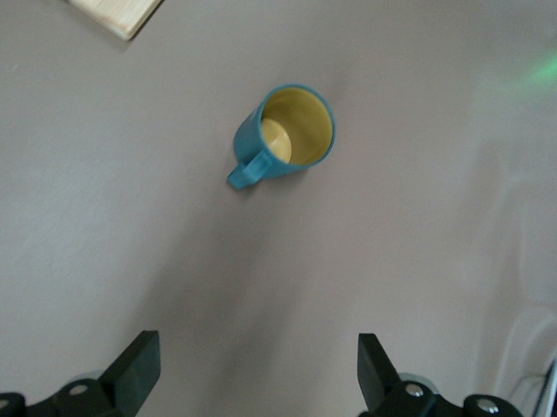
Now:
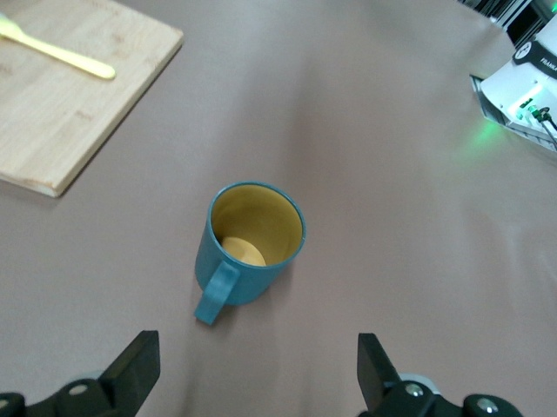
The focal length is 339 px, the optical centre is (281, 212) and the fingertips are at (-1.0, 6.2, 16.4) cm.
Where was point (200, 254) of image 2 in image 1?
[243, 133]
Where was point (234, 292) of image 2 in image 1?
[263, 176]
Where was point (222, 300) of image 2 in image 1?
[254, 180]
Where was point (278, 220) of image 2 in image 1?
[313, 122]
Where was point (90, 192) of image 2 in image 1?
[156, 42]
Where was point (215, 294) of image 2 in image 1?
[250, 174]
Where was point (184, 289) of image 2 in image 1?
[221, 152]
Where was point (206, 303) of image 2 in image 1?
[241, 176]
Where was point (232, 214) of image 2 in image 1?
[278, 103]
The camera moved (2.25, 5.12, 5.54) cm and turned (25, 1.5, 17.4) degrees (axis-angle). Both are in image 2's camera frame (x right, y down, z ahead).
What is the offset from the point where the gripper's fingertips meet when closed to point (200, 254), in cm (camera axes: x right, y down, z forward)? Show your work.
Match in image 1: (243, 133)
Lens distortion: small
With the camera's turn undone = (243, 133) rotated by (-25, -1.5, -17.4) degrees = (235, 298)
Parallax in y = 298 − 254 = 44 px
Pixels from centre = 298 − 212 = 86 px
Depth = (focal length × move down − pixels from centre × move ahead) ÷ parallax = (339 × 5.12 − 86 × 5.54) ÷ 44 = (1735.68 − 476.44) ÷ 44 = 1259.24 ÷ 44 = 28.6 cm
Right of the camera = (x − centre x) × depth ÷ focal length = (200 − 281) × 28.6 ÷ 339 = -6.8 cm
Down from the camera = (y − centre y) × depth ÷ focal length = (254 − 212) × 28.6 ÷ 339 = 3.5 cm
From the fingertips = (right, down, depth) − fingertips = (-6.8, 3.5, 28.6) − (-1.0, 6.2, 16.4) = (-5.8, -2.7, 12.2) cm
Is that point where the fingertips would close? no
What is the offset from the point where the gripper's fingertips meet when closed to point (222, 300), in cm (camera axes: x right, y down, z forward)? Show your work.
Match in image 1: (254, 180)
Lens distortion: small
With the camera's turn undone = (254, 180) rotated by (-25, -1.5, -17.4) degrees = (258, 342)
Parallax in y = 342 − 300 = 42 px
Pixels from centre = 342 − 212 = 130 px
Depth = (focal length × move down − pixels from centre × move ahead) ÷ parallax = (339 × 5.12 − 130 × 5.54) ÷ 42 = (1735.68 − 720.2) ÷ 42 = 1015.48 ÷ 42 = 24.2 cm
Right of the camera = (x − centre x) × depth ÷ focal length = (222 − 281) × 24.2 ÷ 339 = -4.2 cm
Down from the camera = (y − centre y) × depth ÷ focal length = (300 − 212) × 24.2 ÷ 339 = 6.3 cm
From the fingertips = (right, down, depth) − fingertips = (-4.2, 6.3, 24.2) − (-1.0, 6.2, 16.4) = (-3.2, 0.1, 7.8) cm
Is that point where the fingertips would close? no
